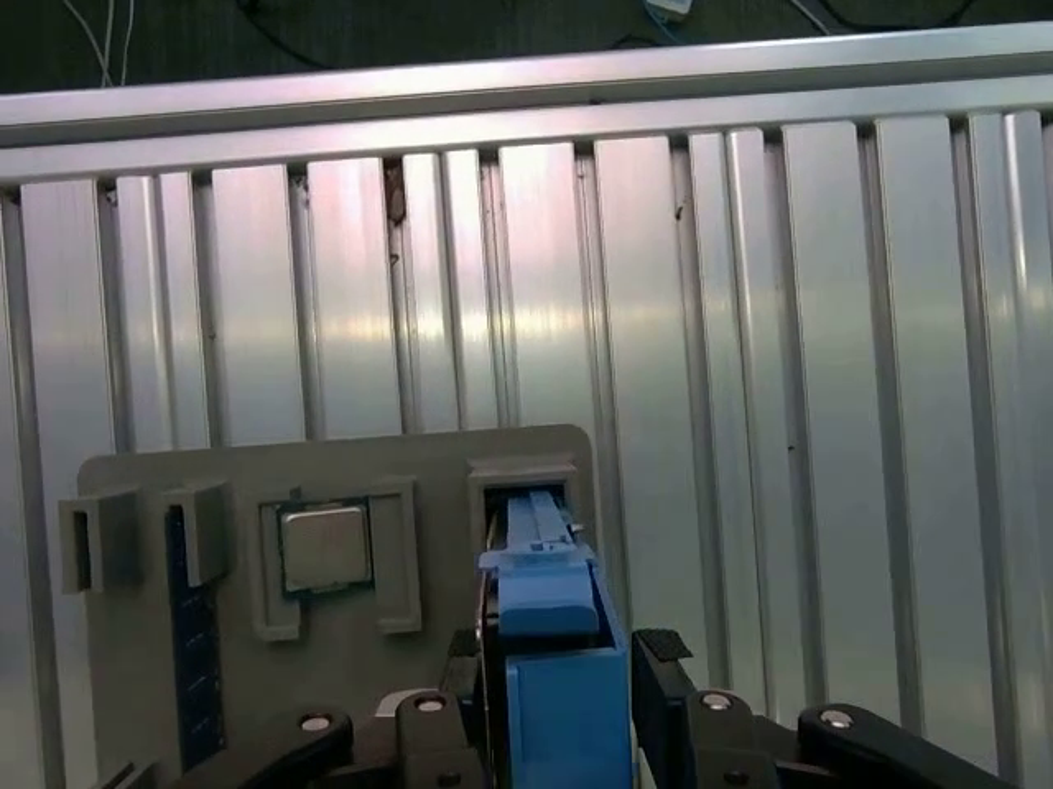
How wide should I open the fingers to get around the processor chip?
(1) 114 millimetres (2) 32 millimetres (3) 17 millimetres (4) 60 millimetres
2

how far between the blue carrier at (552, 641) and the memory stick at (190, 641)
(1) 185 millimetres (2) 50 millimetres (3) 97 millimetres (4) 26 millimetres
1

Ranking the blue carrier and the memory stick by distance from the camera, which comes out farther?
(1) the blue carrier (2) the memory stick
2

